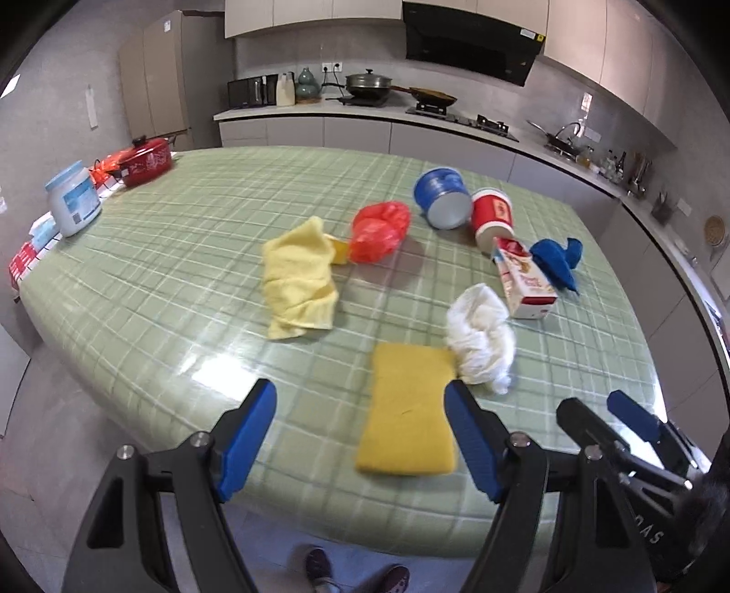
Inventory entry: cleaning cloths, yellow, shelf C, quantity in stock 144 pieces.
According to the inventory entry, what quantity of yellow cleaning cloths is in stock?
The inventory entry records 144 pieces in stock.
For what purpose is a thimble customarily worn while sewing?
To protect the finger
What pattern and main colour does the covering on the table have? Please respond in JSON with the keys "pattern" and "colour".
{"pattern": "checked", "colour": "green"}
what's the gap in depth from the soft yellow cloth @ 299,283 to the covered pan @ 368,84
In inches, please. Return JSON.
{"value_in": 43.3}
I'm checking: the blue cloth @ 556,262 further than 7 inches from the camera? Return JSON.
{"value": true}
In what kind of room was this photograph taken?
The photograph was taken in a kitchen.
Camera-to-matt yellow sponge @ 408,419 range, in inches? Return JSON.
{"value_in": 6.7}
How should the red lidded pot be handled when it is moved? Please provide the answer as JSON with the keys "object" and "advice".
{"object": "red lidded pot", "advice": "Grip it firmly by the handle, keep it level and ensure that the lid does not slide off."}
